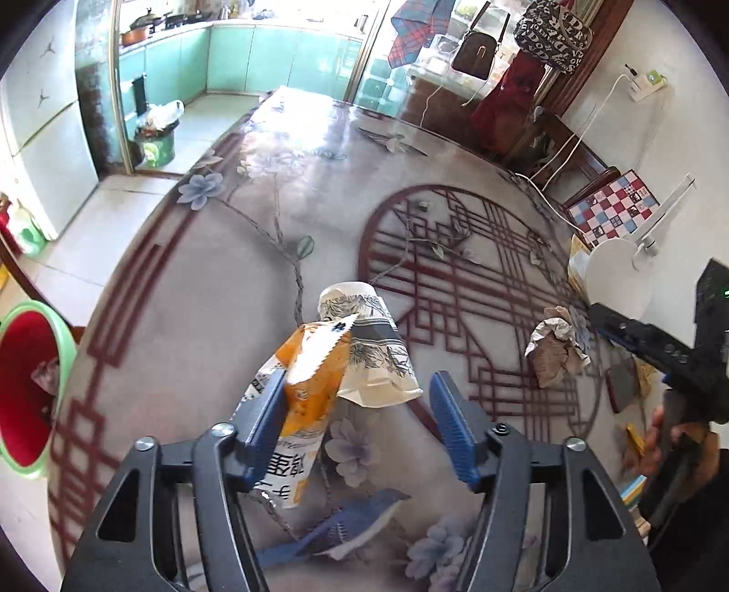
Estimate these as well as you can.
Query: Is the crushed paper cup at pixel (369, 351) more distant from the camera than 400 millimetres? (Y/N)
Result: N
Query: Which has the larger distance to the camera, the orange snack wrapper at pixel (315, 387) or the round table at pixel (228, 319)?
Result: the round table
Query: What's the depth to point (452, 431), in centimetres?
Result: approximately 8.5 centimetres
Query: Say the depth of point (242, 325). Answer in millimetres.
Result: approximately 212 millimetres
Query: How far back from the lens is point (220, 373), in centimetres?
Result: approximately 18.8 centimetres
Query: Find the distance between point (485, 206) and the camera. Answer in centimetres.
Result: approximately 42.8 centimetres
